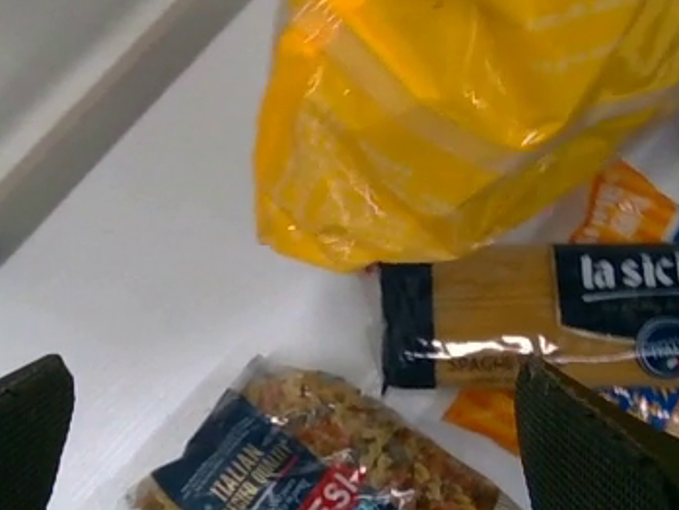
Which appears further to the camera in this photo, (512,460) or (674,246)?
(512,460)

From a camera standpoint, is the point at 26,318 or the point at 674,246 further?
the point at 26,318

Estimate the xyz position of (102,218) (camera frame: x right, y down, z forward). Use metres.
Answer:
(-0.147, -0.022, 0.470)

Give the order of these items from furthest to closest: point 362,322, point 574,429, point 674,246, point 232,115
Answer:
point 232,115 > point 362,322 > point 674,246 > point 574,429

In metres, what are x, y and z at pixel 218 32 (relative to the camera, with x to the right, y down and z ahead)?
(-0.080, -0.148, 0.512)

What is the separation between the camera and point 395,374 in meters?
0.402

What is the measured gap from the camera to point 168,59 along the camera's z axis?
1.655 feet

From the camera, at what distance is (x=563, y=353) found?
15.22 inches

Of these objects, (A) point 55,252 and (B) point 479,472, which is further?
(A) point 55,252

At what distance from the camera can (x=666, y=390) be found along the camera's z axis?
1.289 ft

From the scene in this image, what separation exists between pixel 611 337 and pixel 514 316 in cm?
4.9

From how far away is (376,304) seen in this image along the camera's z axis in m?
0.457

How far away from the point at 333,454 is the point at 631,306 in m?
0.167

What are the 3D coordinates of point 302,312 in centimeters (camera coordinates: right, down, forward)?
(-2.2, 3.4, 45.5)

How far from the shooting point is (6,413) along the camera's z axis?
0.116 m

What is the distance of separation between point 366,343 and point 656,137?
0.753 feet

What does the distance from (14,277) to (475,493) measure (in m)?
0.296

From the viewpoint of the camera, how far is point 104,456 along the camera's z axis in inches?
16.80

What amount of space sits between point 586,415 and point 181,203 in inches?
15.45

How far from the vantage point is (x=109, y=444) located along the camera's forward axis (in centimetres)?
42.9

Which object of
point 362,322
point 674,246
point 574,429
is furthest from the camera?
point 362,322

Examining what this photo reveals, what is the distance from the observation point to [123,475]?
0.424m

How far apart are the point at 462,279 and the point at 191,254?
16.5 centimetres
